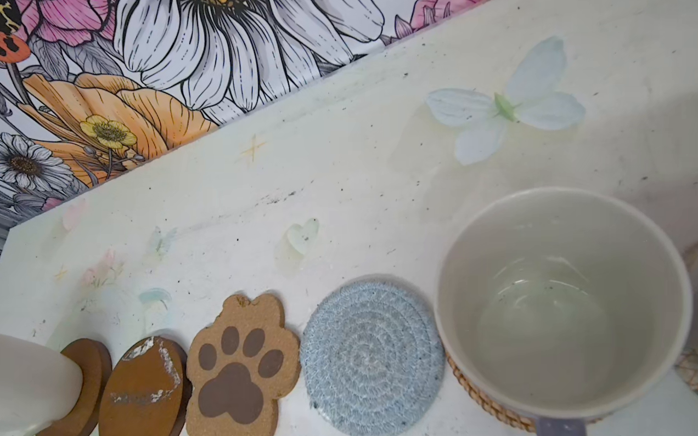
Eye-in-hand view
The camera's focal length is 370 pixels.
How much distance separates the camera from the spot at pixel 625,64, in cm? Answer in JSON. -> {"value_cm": 27.4}
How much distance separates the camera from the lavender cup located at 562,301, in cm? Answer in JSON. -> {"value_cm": 21.1}
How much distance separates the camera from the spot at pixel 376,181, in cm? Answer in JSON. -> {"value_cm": 32.2}
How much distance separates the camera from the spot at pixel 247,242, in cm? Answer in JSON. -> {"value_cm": 35.5}
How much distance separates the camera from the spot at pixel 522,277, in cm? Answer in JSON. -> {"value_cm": 21.7}
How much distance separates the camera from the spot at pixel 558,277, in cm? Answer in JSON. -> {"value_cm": 21.0}
